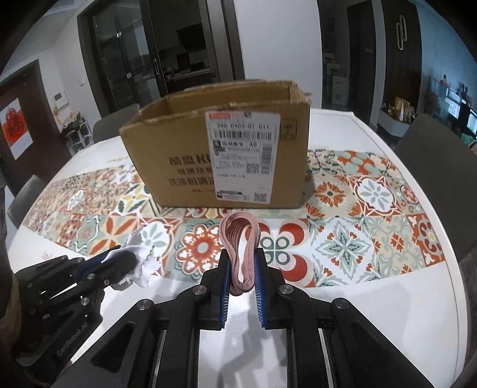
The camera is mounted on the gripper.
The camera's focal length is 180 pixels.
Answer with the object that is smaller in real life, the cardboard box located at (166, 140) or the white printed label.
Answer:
The white printed label
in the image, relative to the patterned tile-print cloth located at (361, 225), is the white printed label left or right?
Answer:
Left
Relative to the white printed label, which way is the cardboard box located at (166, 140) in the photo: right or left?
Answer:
Left
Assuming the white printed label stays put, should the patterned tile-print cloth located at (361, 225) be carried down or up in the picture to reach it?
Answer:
Up
